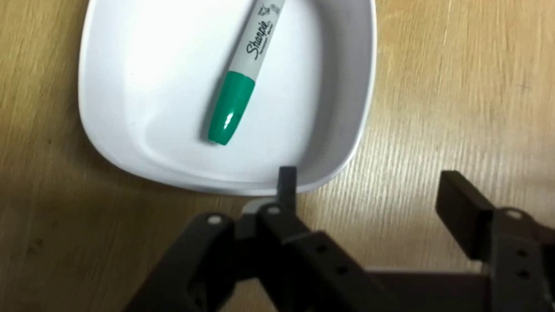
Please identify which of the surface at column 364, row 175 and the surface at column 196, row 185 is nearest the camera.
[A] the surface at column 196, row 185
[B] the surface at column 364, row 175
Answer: [A] the surface at column 196, row 185
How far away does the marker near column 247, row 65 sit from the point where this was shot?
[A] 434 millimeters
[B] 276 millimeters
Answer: [B] 276 millimeters
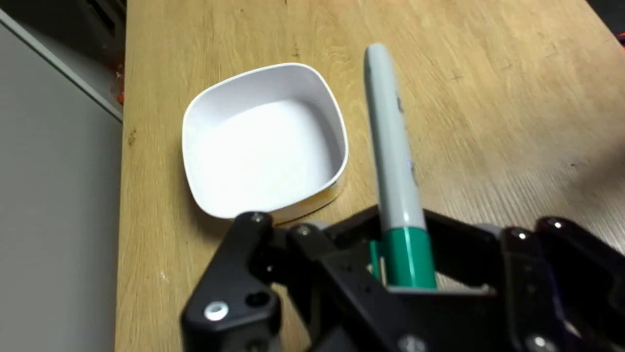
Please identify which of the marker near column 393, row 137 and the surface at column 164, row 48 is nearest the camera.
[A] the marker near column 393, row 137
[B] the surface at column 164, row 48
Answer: [A] the marker near column 393, row 137
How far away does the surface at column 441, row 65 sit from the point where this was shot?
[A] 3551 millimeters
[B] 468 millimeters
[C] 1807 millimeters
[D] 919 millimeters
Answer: [B] 468 millimeters
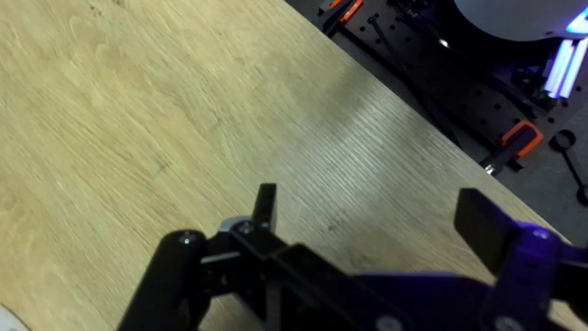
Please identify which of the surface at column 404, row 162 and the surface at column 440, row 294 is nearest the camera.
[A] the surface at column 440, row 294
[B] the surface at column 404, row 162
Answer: [A] the surface at column 440, row 294
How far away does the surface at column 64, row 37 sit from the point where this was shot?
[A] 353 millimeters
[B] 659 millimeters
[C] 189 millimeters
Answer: [A] 353 millimeters
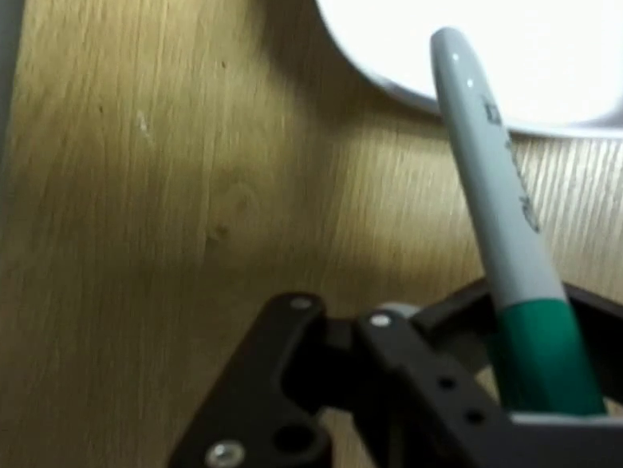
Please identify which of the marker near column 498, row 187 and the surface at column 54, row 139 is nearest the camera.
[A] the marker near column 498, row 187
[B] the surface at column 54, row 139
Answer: [A] the marker near column 498, row 187
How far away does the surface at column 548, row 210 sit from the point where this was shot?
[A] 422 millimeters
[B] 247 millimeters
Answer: [B] 247 millimeters
